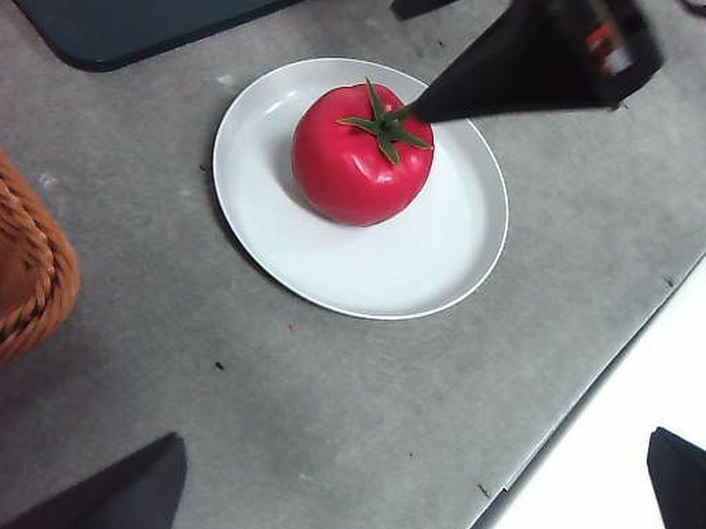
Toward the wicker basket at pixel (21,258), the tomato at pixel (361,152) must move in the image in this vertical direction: down.
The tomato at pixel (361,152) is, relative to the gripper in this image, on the left.
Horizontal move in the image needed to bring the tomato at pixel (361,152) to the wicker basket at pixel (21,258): left.
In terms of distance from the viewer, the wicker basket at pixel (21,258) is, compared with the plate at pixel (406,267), closer.
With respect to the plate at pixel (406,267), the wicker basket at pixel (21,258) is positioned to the left in the frame.
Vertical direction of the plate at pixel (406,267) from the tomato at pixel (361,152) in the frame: down
